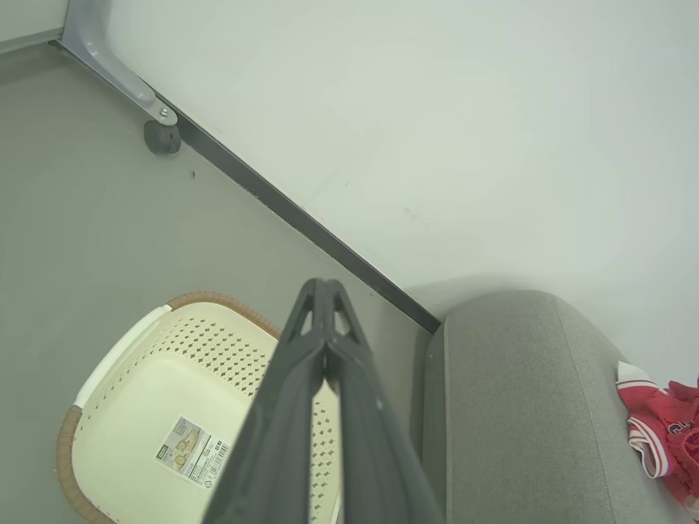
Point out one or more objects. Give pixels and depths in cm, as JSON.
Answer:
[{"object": "basket", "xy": [65, 445], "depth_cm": 25.1}]

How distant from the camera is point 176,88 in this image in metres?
0.616

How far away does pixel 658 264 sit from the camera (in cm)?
69.0

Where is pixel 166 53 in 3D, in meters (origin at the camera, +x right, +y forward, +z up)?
(-0.309, 0.578, 0.356)

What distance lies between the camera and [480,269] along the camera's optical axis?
77.4cm

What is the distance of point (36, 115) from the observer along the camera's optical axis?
493mm

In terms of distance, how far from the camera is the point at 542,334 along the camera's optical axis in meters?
0.631

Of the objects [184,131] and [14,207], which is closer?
[14,207]

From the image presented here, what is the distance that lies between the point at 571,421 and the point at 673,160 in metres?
0.431

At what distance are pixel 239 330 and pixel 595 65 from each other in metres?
0.601

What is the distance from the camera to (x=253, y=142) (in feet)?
2.173

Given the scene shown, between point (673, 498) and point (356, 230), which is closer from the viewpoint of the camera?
point (673, 498)

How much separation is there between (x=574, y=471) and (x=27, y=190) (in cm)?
82.8

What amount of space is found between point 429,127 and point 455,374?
452 millimetres

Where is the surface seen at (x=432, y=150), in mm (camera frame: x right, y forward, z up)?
(143, 624, 191)

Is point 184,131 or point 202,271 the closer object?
point 202,271

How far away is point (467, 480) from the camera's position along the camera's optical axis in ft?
1.779

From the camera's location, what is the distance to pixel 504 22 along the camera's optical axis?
494 millimetres
